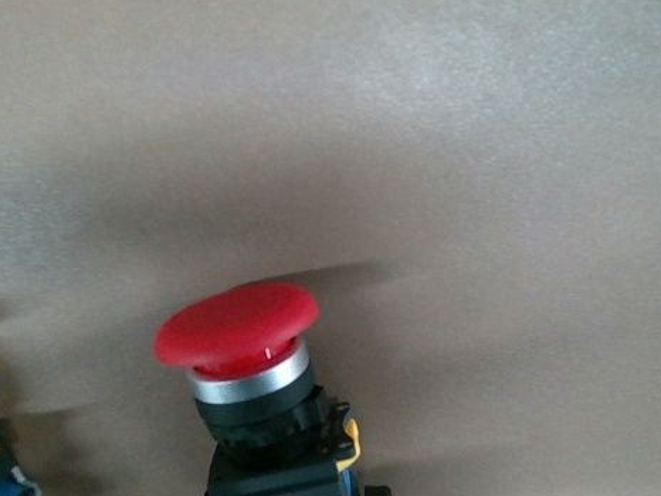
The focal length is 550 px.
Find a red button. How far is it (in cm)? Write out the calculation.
Location: (237, 333)
Opposite edges: (164, 361), (317, 304)
Span in the image = √((317 - 164)² + (361 - 304)²) = 163 px
Physical span ≈ 3.8 cm
Distance = focal length × physical span / span in the image = 550 × 3.8 / 163 = 12.8 cm
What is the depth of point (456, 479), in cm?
16.6
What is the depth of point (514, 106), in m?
0.133
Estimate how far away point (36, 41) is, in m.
0.131
